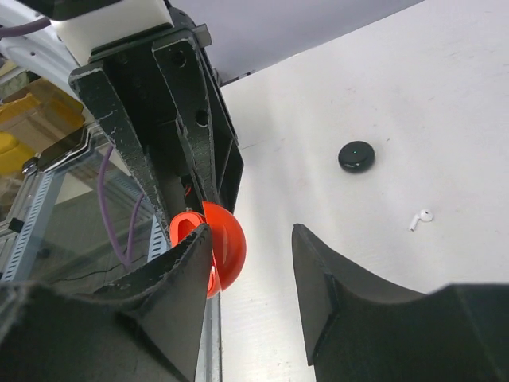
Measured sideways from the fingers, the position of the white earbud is 196 millimeters right.
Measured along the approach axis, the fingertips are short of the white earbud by 124 millimeters.
